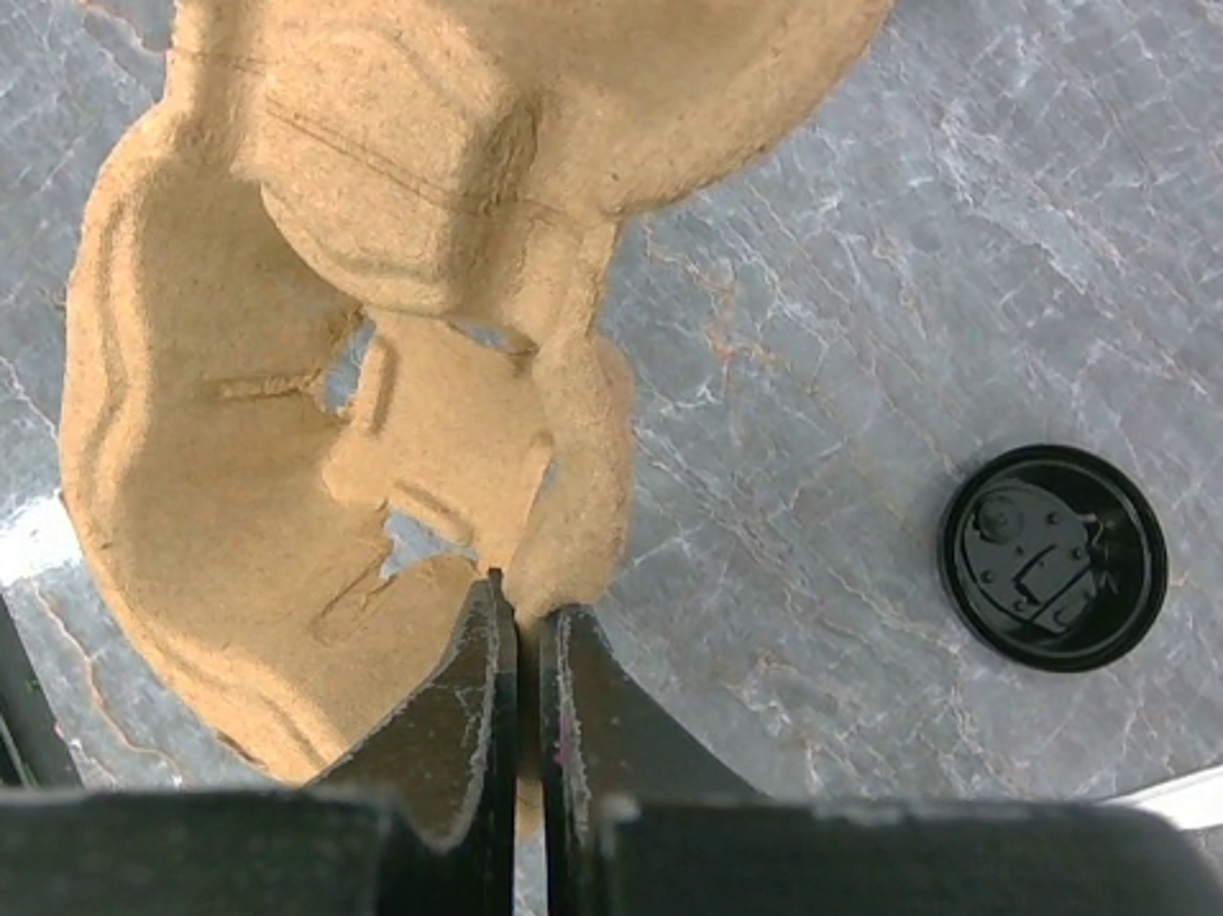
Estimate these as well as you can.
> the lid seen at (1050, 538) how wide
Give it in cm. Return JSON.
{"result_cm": 8.8}
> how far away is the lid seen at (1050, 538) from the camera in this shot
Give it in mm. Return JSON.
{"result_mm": 409}
